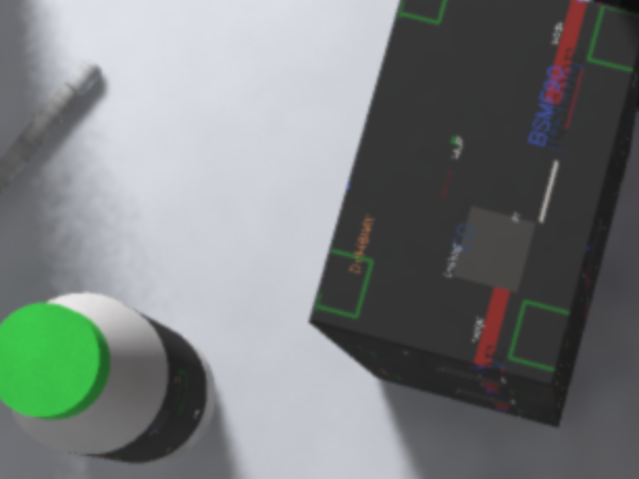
Q1. Estimate the camera's range to the bottle at column 103, row 380. I need it in cm.
A1. 52.0 cm

Q2. Give me the depth of the box at column 483, row 190. I need it in cm.
A2. 46.6 cm

Q3. What's the z-distance of the spot at pixel column 211, row 384 from the camera? I need it in cm.
A3. 63.1 cm

Q4. Not the pixel distance, the real one: how far is the spot at pixel column 246, row 267 from the bottle at column 103, row 380? I need it in cm.
A4. 13.0 cm

Q5. Straight-line distance, the spot at pixel column 556, row 246 to the box at column 483, row 190? I need it in cm.
A5. 2.2 cm

Q6. Quick check: how far is the spot at pixel column 138, row 388 from the spot at pixel column 182, row 386? I need it in cm.
A6. 4.2 cm

